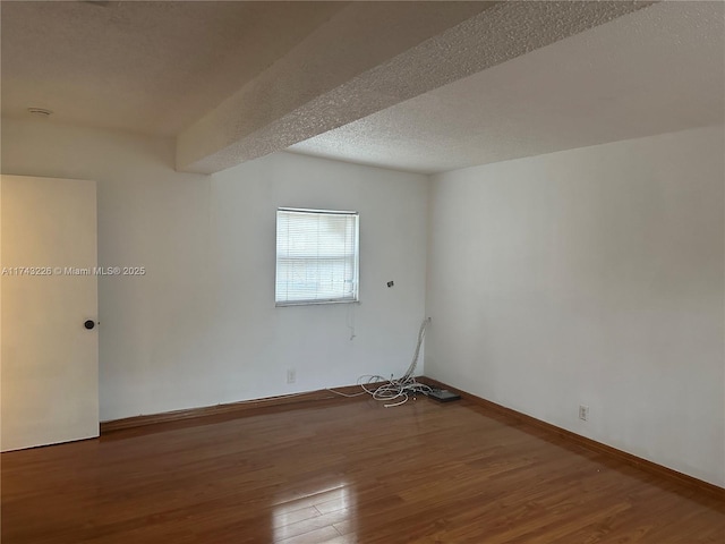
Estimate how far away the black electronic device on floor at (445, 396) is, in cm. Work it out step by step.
Edges: (427, 394), (460, 398)
Physical size ≈ 33.5 cm
Apparent size = √((460 - 427)² + (398 - 394)²) = 33 px
Focal length ≈ 490 px
Depth = focal length · physical size / apparent size = 490 · 33.5 / 33 = 497.4 cm
